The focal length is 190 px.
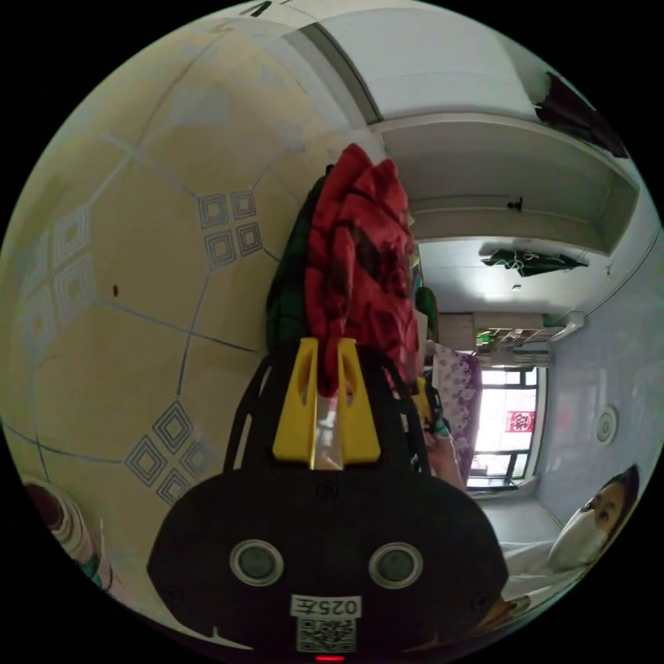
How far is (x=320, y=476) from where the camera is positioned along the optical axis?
49 millimetres

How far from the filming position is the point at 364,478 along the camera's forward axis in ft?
0.160

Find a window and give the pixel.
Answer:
[508,429]

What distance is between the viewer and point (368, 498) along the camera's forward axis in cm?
4.3

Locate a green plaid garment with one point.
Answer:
[291,291]
